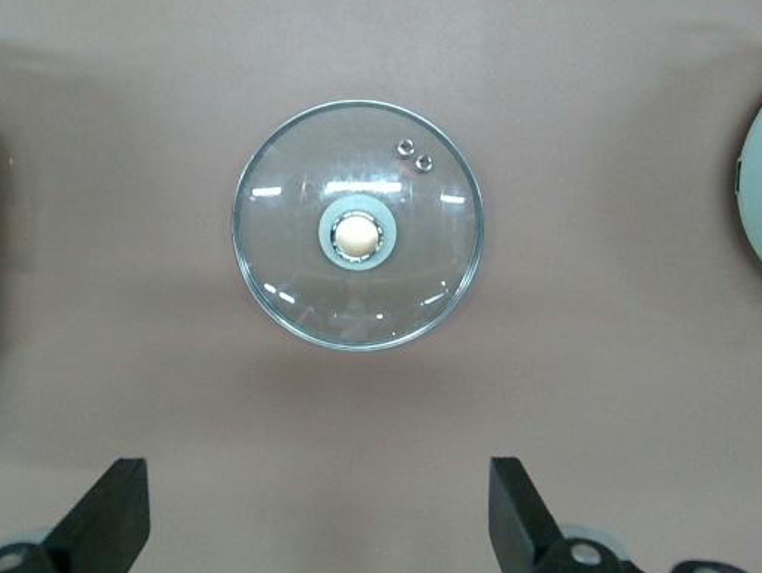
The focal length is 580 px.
**how far forward must the claw go to be level with the lid at (357, 208)
Reply in plain English.**
Along where the gripper points, the separation between its tips and the lid at (357, 208) is 36 centimetres.

**With depth held fixed, what translation aligns the gripper with the lid at (357, 208)? Reply in plain English.**
Centering the claw on the lid at (357, 208) means moving it 1 centimetre to the right and 7 centimetres up.

